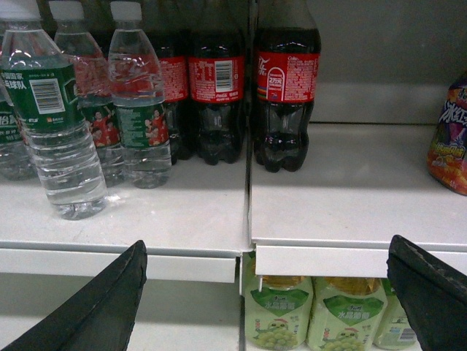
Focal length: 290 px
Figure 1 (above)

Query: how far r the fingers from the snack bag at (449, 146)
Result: 38.8cm
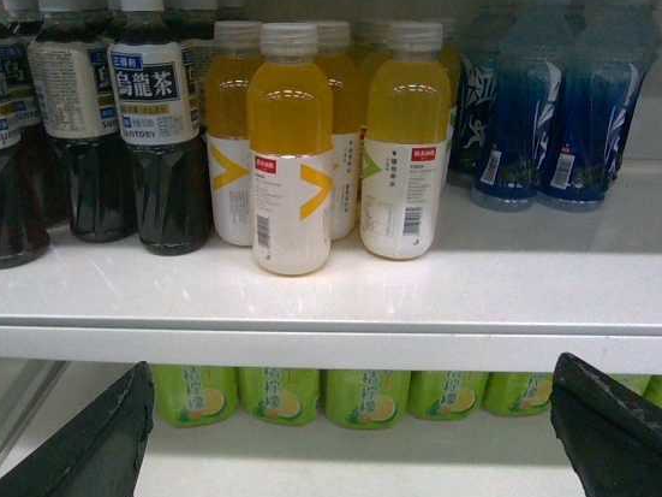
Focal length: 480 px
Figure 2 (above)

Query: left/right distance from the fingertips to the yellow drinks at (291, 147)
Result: left by 2.3cm
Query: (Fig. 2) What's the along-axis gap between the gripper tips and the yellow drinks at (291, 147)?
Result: 25.9cm
